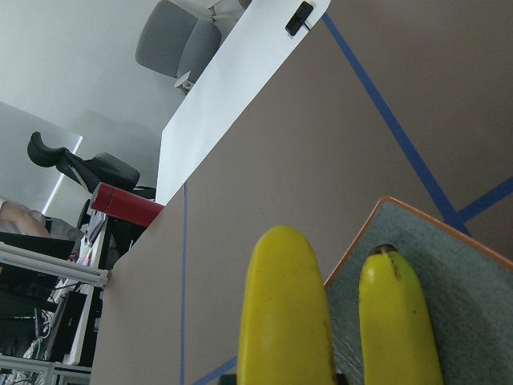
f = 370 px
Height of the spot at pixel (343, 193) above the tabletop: 0.0 cm
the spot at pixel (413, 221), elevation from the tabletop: 6.1 cm
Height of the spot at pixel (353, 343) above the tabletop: 5.2 cm
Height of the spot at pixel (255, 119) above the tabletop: 0.0 cm
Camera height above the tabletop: 26.1 cm
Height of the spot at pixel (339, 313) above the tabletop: 5.7 cm
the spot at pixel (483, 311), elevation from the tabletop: 4.8 cm
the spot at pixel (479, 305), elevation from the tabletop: 4.9 cm
